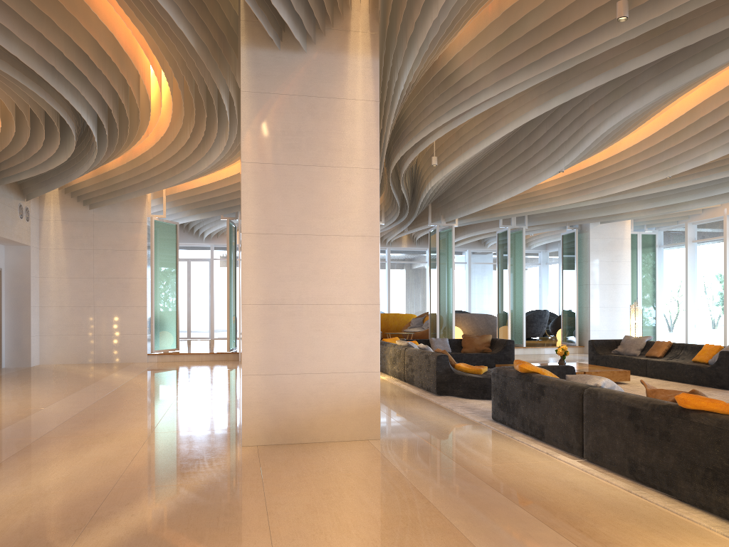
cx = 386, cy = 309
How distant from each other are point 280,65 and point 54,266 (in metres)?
10.9

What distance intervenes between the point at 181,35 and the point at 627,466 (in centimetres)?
511

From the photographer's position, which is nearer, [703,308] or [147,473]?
[147,473]

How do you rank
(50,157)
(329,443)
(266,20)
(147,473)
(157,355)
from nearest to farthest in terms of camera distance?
(147,473)
(266,20)
(329,443)
(50,157)
(157,355)

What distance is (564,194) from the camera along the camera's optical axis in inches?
532

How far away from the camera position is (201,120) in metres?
9.05

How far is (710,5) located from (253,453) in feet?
17.4

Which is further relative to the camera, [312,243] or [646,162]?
[646,162]

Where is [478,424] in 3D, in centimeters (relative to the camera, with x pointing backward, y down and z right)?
(-657, 119, 95)

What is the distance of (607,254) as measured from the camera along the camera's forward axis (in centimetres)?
1712

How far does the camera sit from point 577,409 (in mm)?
5014

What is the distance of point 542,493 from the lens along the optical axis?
4110mm

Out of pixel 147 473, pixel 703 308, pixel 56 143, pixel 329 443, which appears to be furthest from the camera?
pixel 703 308

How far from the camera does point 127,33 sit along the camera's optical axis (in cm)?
671

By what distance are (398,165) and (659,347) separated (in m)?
5.76

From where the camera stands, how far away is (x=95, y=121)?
8521mm

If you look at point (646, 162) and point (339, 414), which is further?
point (646, 162)

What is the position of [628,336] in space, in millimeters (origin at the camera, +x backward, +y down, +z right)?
(-12553, 528, 4810)

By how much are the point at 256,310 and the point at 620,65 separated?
4.27m

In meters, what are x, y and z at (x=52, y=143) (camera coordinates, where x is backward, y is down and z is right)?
(-9.65, -2.54, -5.11)

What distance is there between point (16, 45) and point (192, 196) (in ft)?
30.4

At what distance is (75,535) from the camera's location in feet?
11.0

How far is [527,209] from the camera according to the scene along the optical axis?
1484cm
